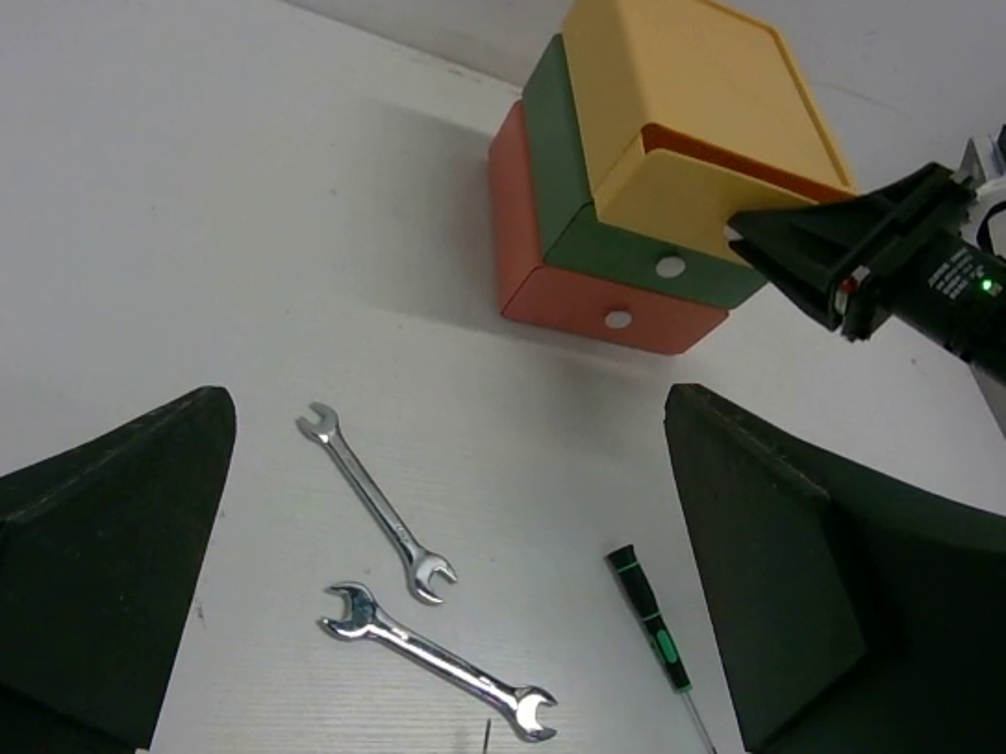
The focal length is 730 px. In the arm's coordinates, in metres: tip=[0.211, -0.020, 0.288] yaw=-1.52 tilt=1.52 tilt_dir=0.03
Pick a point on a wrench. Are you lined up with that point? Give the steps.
Wrench: pixel (517, 703)
Spot straight below the gripper: (230, 668)
Offset right in the picture ≈ 0.166 m
Offset up in the picture ≈ -0.006 m
Picture right, in the arm's axes = (cos(yaw), sin(yaw)) = (cos(-1.52), sin(-1.52)) = (0.051, -0.999)
Picture up, in the arm's axes = (-sin(yaw), cos(yaw)) = (0.999, 0.051)
Move = offset right × picture right + offset up × picture up = 0.166 × (0.051, -0.999) + (-0.006) × (0.999, 0.051) = (0.002, -0.166) m
New position = tip + move = (0.211, -0.020) + (0.002, -0.166) = (0.213, -0.186) m
Length of the move = √(0.002² + (-0.166)²) = 0.166 m
Lined up (within 0.02 m)? 0.166 ≥ 0.02, so no
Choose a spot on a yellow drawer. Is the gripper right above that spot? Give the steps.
Yellow drawer: pixel (703, 128)
Spot straight below the gripper: (230, 668)
Offset right in the picture ≈ 0.204 m
Offset up in the picture ≈ 0.291 m
Picture right, in the arm's axes = (cos(yaw), sin(yaw)) = (cos(-1.52), sin(-1.52)) = (0.051, -0.999)
Picture up, in the arm's axes = (-sin(yaw), cos(yaw)) = (0.999, 0.051)
Move = offset right × picture right + offset up × picture up = 0.204 × (0.051, -0.999) + 0.291 × (0.999, 0.051) = (0.301, -0.189) m
New position = tip + move = (0.211, -0.020) + (0.301, -0.189) = (0.512, -0.209) m
Length of the move = √(0.301² + (-0.189)²) = 0.355 m
Lined up (within 0.02 m)? 0.355 ≥ 0.02, so no
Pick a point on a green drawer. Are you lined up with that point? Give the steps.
Green drawer: pixel (584, 245)
Spot straight below the gripper: (230, 668)
Offset right in the picture ≈ 0.182 m
Offset up in the picture ≈ 0.277 m
Picture right, in the arm's axes = (cos(yaw), sin(yaw)) = (cos(-1.52), sin(-1.52)) = (0.051, -0.999)
Picture up, in the arm's axes = (-sin(yaw), cos(yaw)) = (0.999, 0.051)
Move = offset right × picture right + offset up × picture up = 0.182 × (0.051, -0.999) + 0.277 × (0.999, 0.051) = (0.286, -0.168) m
New position = tip + move = (0.211, -0.020) + (0.286, -0.168) = (0.497, -0.188) m
Length of the move = √(0.286² + (-0.168)²) = 0.332 m
Lined up (within 0.02 m)? 0.332 ≥ 0.02, so no
